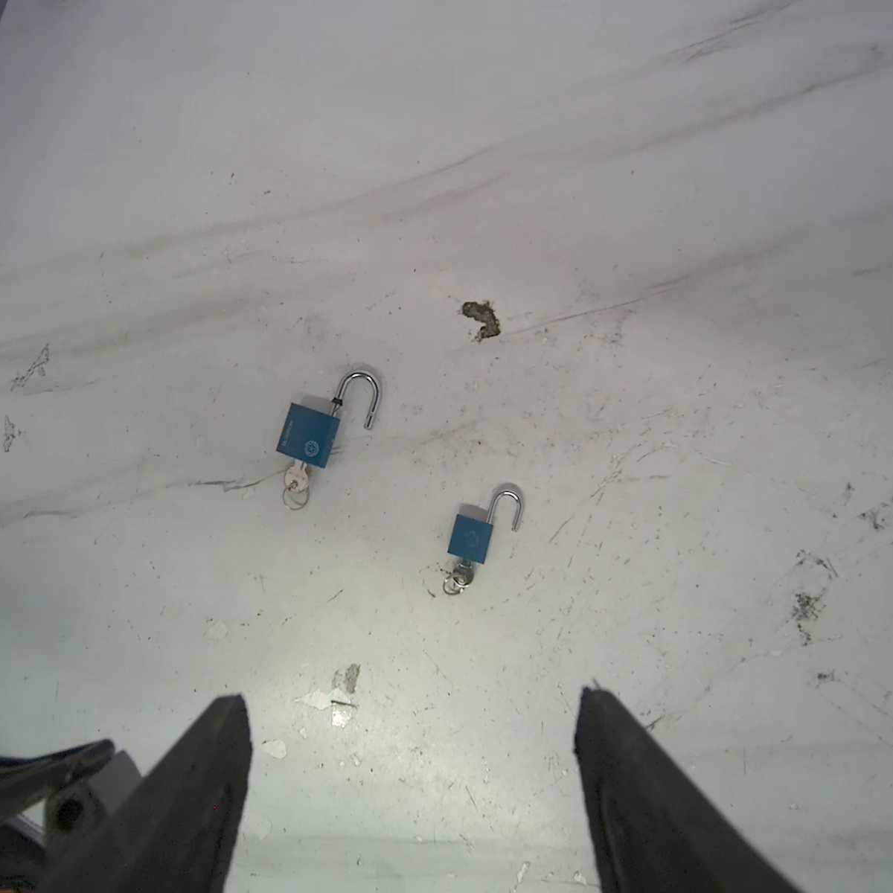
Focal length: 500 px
<question>left/right distance from the fingertips to the small padlock seen at (472, 531)
Round it. Reply in plain English.</question>
<answer>Maybe 5cm right.</answer>
<question>Distance from the jaw tips to the small padlock seen at (472, 531) along the approach axis? Round it. Reply in plain English.</question>
<answer>I'd say 20cm.</answer>
